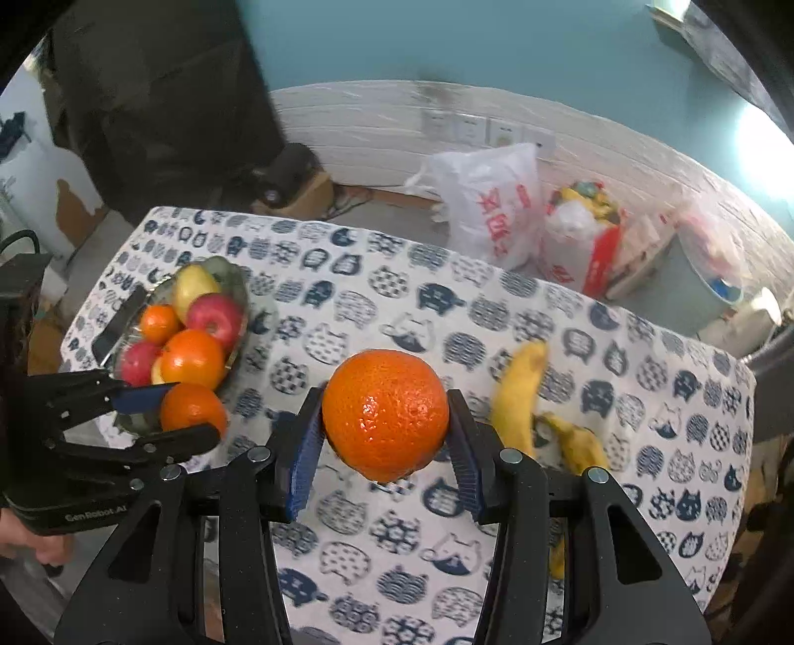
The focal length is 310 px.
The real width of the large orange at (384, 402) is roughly 42 mm.
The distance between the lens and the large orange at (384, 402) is 91 mm.
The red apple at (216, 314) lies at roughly 280 mm from the camera.
